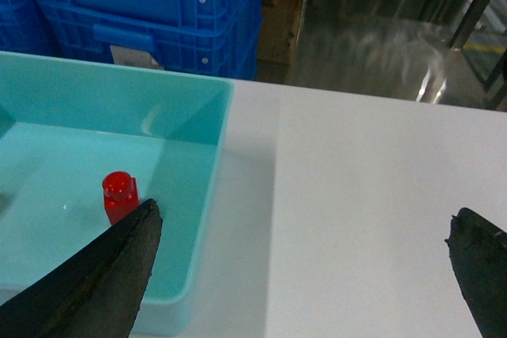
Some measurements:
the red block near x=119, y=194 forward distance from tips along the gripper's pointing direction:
0.175 m
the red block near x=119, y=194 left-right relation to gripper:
left
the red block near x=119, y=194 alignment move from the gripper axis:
left by 0.149 m and down by 0.139 m
